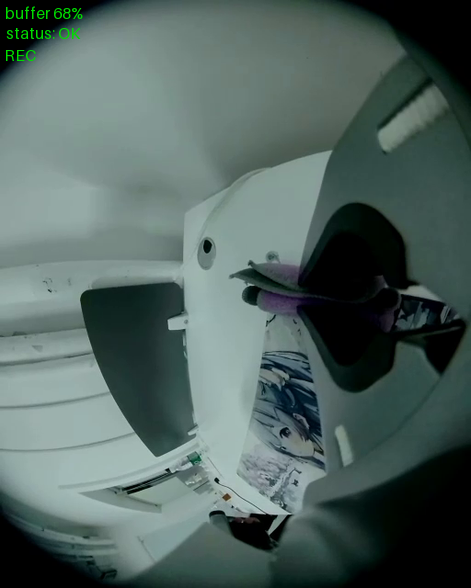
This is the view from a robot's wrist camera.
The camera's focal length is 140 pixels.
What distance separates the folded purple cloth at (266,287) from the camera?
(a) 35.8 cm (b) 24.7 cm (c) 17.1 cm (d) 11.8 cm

(d) 11.8 cm

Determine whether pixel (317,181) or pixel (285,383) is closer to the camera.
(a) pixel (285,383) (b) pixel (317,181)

(b) pixel (317,181)

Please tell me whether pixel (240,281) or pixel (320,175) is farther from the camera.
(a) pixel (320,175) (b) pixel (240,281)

(b) pixel (240,281)

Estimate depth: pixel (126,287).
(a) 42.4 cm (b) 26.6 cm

(b) 26.6 cm

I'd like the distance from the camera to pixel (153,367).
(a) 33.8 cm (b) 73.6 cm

(a) 33.8 cm

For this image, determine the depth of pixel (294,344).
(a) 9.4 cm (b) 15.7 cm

(b) 15.7 cm

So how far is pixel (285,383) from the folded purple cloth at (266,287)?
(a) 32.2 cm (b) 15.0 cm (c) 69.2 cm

(b) 15.0 cm

